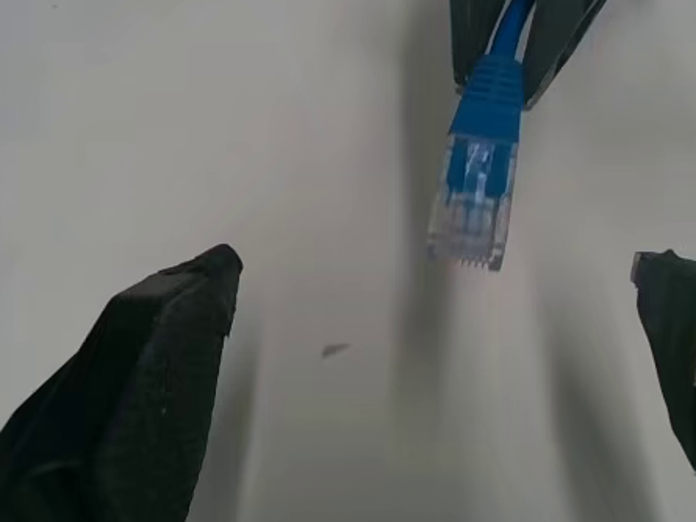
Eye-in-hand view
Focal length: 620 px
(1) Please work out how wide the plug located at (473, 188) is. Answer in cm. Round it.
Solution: about 1 cm
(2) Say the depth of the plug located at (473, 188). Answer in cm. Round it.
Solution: about 10 cm
